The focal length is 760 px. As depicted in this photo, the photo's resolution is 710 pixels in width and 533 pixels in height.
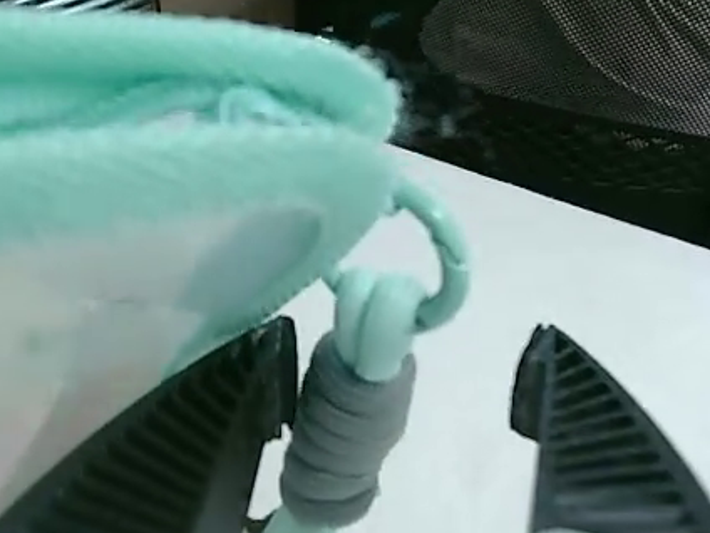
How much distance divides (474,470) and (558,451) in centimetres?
21.3

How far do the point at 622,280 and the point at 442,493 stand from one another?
180 mm

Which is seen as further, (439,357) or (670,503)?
(439,357)

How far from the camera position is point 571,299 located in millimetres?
394

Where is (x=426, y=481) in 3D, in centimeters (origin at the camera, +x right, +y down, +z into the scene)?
(2.6, 8.0, 29.3)

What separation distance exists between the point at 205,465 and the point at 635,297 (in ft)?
1.14

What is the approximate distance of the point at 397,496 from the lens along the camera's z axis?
285 mm

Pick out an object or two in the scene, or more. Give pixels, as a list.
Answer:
- pouch [39, 151]

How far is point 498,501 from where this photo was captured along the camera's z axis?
29.4 cm

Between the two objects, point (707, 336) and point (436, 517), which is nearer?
point (436, 517)

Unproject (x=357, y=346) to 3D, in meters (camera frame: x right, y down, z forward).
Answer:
(0.000, 0.013, 0.129)

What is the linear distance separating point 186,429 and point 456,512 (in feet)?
0.66

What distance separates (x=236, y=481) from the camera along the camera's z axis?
109 mm

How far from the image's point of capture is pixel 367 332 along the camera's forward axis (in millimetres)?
128

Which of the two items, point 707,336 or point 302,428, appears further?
point 707,336

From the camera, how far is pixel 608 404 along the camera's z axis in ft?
0.35

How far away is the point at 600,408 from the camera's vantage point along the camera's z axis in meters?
0.11

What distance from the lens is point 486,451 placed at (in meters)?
0.31
